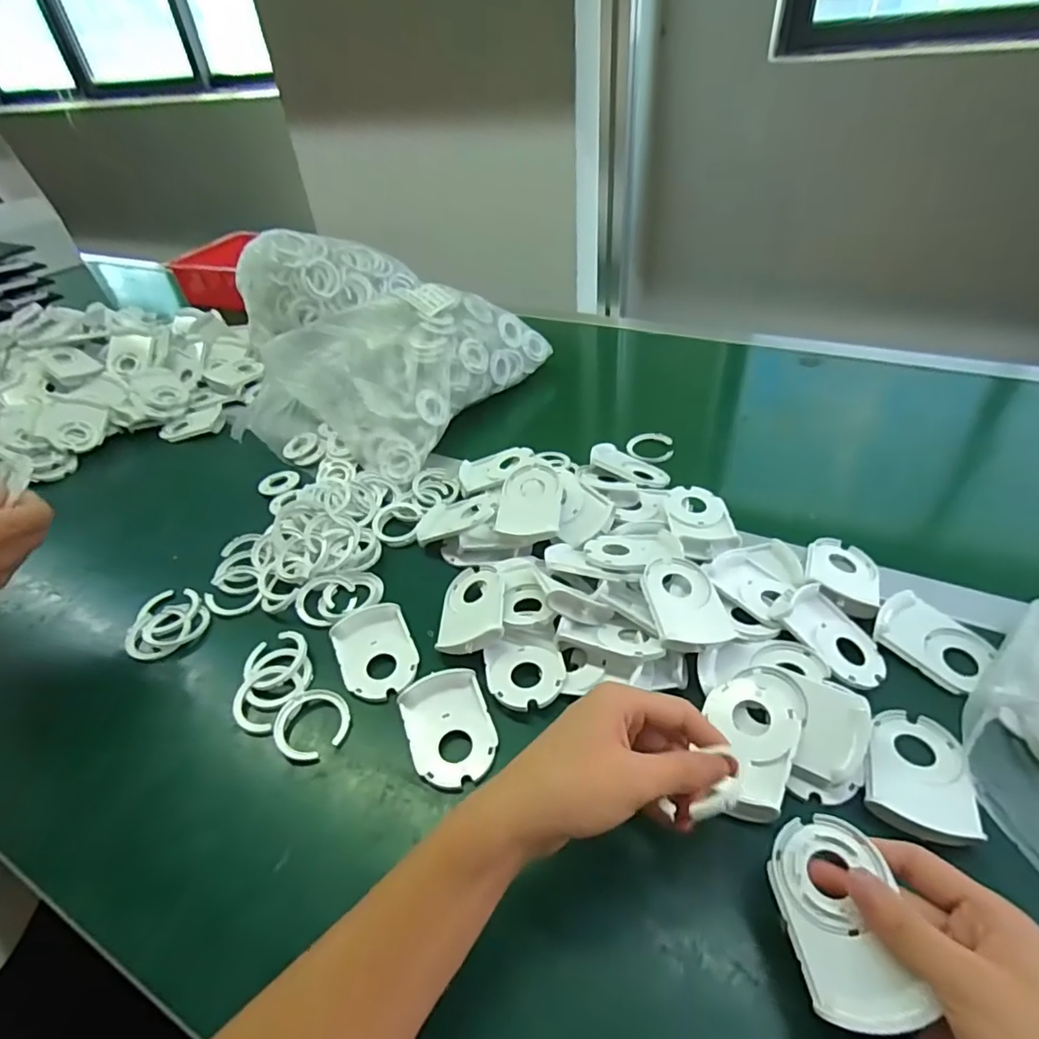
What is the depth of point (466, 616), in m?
0.458
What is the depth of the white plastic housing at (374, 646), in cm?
45.5
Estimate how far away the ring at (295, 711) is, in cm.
41.3
